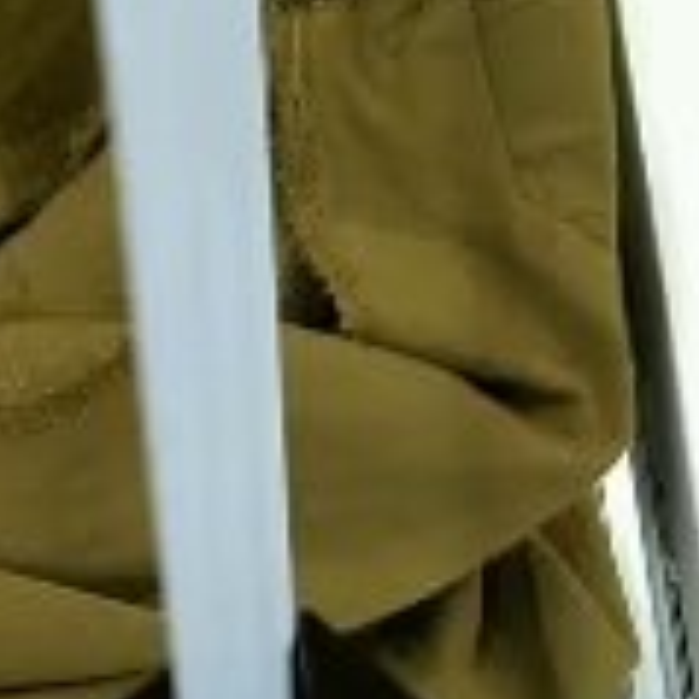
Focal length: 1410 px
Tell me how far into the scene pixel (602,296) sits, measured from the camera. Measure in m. 0.26 m
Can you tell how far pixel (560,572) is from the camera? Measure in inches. 10 in
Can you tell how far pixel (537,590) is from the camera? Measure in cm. 26 cm
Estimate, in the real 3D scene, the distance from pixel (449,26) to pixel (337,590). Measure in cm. 10 cm
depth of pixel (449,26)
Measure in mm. 258 mm
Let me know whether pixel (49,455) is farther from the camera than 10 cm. Yes
